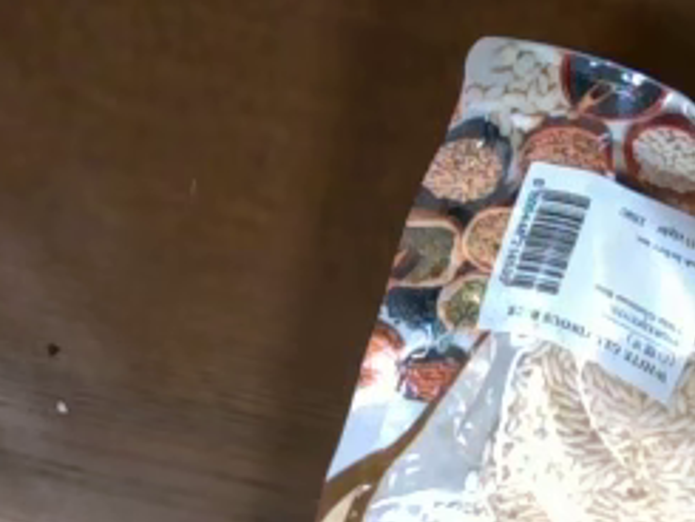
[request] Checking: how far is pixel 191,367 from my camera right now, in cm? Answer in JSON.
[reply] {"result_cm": 24.8}
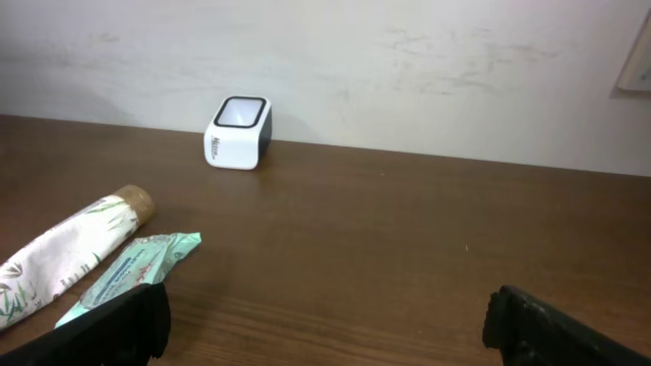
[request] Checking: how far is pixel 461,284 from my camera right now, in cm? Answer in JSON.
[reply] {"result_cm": 33.4}
